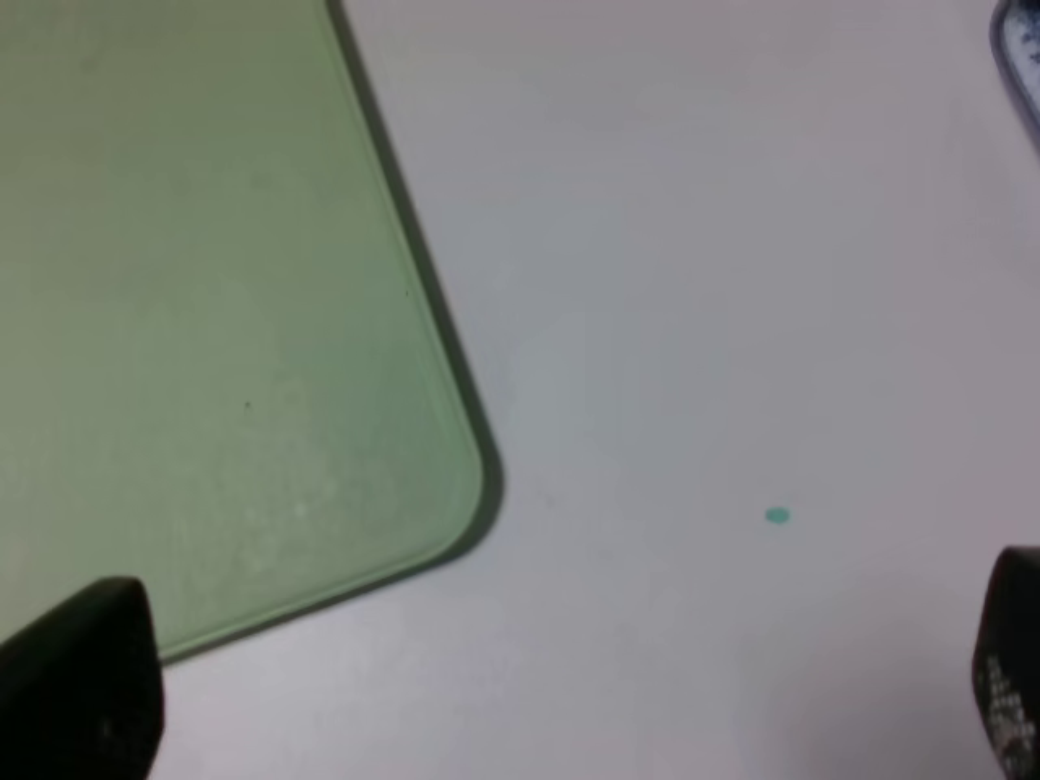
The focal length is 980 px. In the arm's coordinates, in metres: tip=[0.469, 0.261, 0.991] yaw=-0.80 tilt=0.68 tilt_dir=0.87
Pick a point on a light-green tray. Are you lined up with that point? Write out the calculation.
Light-green tray: at (195, 325)
Where the gripper would land if it went straight down: (593, 663)
Gap right in the image ≈ -0.159 m
Gap up in the image ≈ 0.136 m
Image right, in the arm's axes = (cos(yaw), sin(yaw)) = (cos(-0.80), sin(-0.80)) = (0.697, -0.717)
Image up, in the arm's axes = (-sin(yaw), cos(yaw)) = (0.717, 0.697)
Move = gap right × image right + gap up × image up = -0.159 × (0.697, -0.717) + 0.136 × (0.717, 0.697) = (-0.013, 0.209) m
Target = tip + move = (0.469, 0.261) + (-0.013, 0.209) = (0.456, 0.470) m
Length of the move = √((-0.013)² + 0.209²) = 0.209 m
Lined up (within 0.02 m)? 0.209 ≥ 0.02, so no
